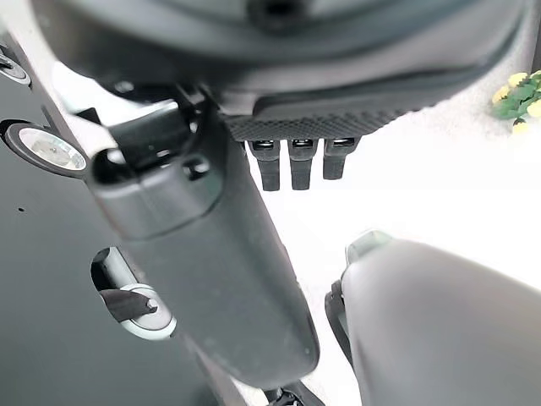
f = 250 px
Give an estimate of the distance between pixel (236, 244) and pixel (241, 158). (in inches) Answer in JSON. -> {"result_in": 0.9}
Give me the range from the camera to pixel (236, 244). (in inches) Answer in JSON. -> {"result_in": 2.7}
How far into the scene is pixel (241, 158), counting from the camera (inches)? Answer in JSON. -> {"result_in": 2.8}
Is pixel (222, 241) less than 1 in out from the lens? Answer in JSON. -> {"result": false}
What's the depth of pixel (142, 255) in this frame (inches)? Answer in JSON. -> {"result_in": 2.6}
